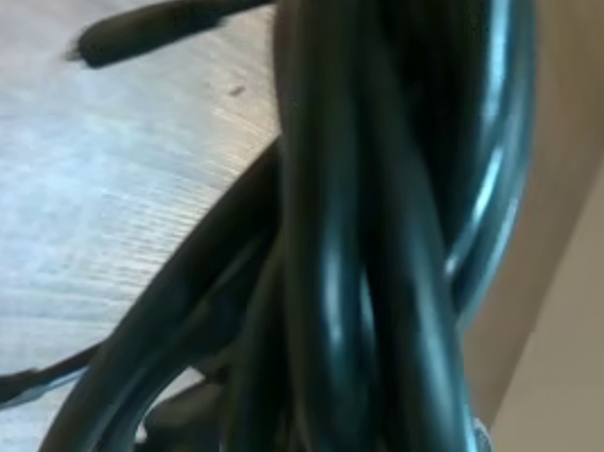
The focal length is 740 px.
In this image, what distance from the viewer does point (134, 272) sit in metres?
0.332

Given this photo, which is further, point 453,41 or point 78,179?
point 78,179

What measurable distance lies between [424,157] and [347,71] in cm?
1.3

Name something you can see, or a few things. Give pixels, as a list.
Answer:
- cables (385, 279)

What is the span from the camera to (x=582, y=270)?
2.983ft

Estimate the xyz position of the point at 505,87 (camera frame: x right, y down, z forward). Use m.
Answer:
(0.023, -0.016, 0.081)

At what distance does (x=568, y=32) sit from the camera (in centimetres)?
63.5

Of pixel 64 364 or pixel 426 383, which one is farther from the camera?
pixel 64 364

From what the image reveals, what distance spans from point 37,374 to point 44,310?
1.07 inches

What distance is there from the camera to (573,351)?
899 mm

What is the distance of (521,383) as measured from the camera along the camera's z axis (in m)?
0.928

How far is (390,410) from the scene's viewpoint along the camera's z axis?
0.079m

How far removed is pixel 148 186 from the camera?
1.047ft

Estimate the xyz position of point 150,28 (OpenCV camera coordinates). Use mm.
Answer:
(-54, -73, 289)

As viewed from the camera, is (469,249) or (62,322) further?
(62,322)

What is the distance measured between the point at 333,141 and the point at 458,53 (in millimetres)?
18

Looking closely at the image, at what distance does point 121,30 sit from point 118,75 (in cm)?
1.7

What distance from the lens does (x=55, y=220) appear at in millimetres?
291
